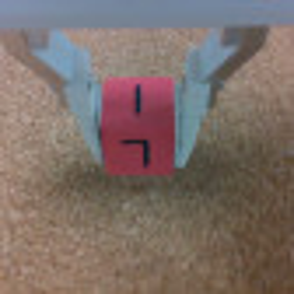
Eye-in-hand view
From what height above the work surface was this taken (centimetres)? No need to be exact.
18 cm.

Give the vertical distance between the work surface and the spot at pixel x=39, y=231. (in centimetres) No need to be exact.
0 cm.

